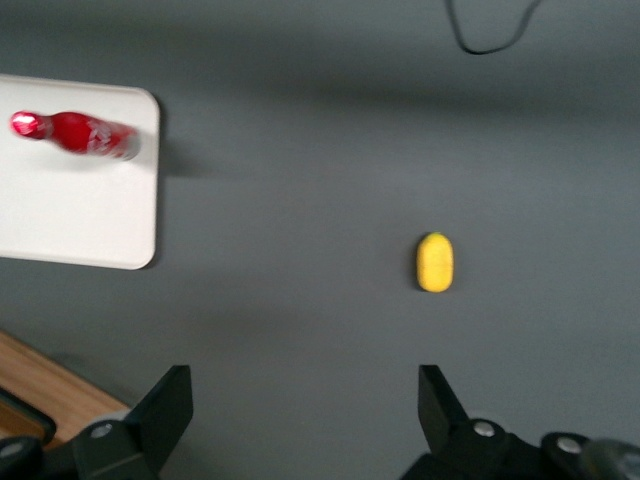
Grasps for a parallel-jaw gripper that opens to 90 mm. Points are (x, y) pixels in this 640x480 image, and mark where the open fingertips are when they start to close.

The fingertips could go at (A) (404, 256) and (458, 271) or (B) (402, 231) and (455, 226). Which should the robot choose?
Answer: A

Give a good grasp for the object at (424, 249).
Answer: [[408, 262], [454, 259]]

